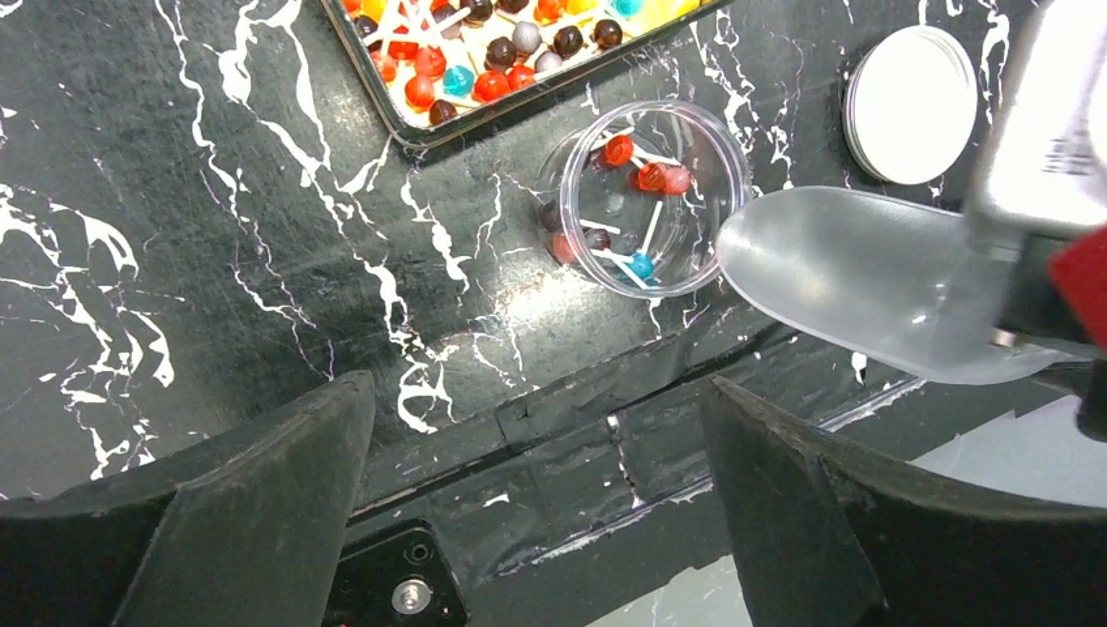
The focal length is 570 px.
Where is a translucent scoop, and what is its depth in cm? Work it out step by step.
Location: (851, 261)
Edge pixels: (866, 354), (923, 207)
Span in pixels = sqrt((923 - 866)^2 + (354 - 207)^2) = 158 px
True span: about 5.4 cm
Distance = focal length * true span / span in pixels = 570 * 5.4 / 158 = 19.5 cm
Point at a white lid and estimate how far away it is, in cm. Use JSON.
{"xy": [913, 107], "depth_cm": 32.1}
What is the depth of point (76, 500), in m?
0.067
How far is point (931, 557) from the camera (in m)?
0.061
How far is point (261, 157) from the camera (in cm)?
24.7
